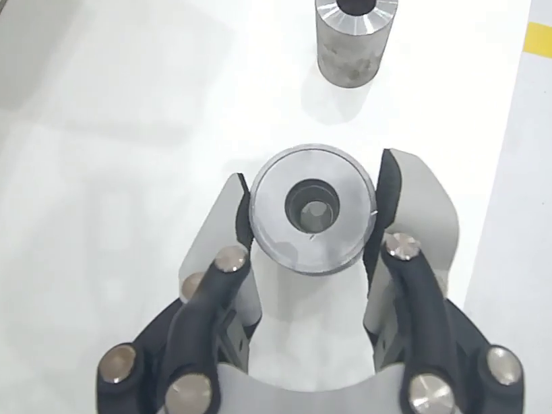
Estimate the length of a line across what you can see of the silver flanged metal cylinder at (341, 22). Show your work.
Physical size ~ 3.6 cm
Edges: (316, 15), (388, 37)
Size in pixels = sqrt((388 - 316)**2 + (37 - 15)**2) = 75 px
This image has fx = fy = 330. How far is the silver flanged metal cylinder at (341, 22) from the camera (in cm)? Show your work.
Depth = focal length * physical size / size in pixels = 330 * 3.6 / 75 = 15.8 cm
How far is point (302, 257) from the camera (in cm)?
10.5
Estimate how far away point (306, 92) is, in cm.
20.0
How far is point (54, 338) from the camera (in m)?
0.176
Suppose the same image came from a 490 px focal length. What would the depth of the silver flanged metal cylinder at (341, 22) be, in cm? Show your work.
Depth = focal length * physical size / size in pixels = 490 * 3.6 / 75 = 23.5 cm
